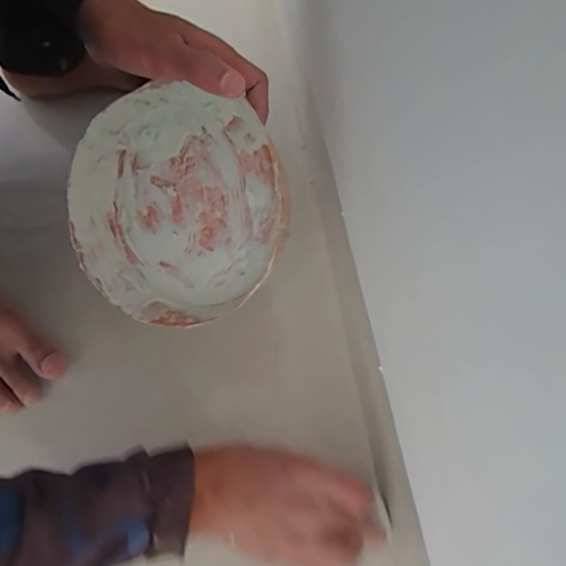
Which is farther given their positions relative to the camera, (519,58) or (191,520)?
(519,58)

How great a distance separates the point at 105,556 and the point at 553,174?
1.564 feet

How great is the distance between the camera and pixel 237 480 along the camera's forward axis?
33.3cm

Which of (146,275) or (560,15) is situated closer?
(560,15)

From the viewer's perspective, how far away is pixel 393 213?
2.060ft

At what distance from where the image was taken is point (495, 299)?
1.883 ft

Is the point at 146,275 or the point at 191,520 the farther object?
the point at 146,275

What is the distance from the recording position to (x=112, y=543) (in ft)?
0.965

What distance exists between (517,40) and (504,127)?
88 millimetres

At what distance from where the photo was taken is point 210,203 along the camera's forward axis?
38.4 centimetres

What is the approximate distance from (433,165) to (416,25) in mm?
153

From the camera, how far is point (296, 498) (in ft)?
1.055

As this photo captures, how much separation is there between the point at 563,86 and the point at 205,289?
33.0 centimetres

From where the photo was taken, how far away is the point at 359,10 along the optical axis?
0.512m

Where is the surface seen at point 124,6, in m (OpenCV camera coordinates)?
(-0.107, -0.186, 0.314)

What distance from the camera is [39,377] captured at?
0.442 m

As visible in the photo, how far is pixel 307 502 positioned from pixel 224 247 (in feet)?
0.668

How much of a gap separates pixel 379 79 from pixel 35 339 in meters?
0.467

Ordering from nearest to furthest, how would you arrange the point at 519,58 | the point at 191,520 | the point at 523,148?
the point at 191,520
the point at 519,58
the point at 523,148

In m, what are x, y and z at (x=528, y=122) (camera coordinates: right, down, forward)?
(0.222, -0.145, 0.422)

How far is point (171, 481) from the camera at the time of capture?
0.320m

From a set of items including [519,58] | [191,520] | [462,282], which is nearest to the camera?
[191,520]

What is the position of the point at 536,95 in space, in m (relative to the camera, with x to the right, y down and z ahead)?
(0.216, -0.159, 0.397)
